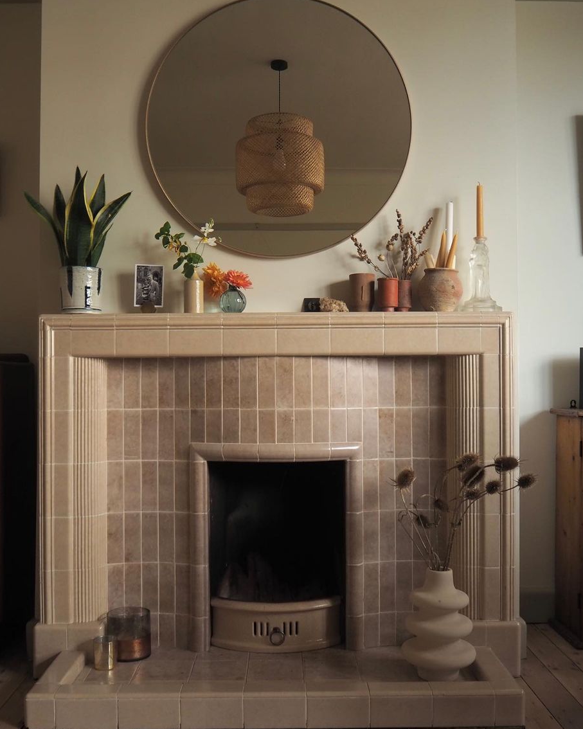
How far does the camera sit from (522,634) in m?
2.44

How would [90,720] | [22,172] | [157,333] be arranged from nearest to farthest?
[90,720] → [157,333] → [22,172]

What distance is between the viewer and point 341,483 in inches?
98.7

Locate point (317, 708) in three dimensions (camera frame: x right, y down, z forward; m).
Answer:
(0.08, 0.99, 1.99)

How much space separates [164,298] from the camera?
2500mm

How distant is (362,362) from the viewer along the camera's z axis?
2.43m

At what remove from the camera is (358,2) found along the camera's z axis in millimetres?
2497

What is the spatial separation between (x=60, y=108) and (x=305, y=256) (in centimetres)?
103

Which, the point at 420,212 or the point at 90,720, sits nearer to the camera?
the point at 90,720

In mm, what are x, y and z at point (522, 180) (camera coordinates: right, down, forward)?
(963, -767, 2896)

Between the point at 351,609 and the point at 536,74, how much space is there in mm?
2271

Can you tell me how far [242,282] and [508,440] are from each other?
3.47 ft

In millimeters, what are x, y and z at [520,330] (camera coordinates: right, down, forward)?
(951, -140, 2879)

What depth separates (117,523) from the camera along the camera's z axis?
245cm

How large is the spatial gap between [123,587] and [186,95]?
69.9 inches

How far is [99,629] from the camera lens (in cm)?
232

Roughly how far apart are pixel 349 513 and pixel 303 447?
11.2 inches

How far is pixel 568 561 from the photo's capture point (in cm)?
271

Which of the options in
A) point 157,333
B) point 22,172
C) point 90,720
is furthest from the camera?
point 22,172

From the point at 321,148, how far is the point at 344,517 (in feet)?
4.34

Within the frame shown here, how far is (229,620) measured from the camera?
2398mm

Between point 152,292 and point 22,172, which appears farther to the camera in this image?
point 22,172
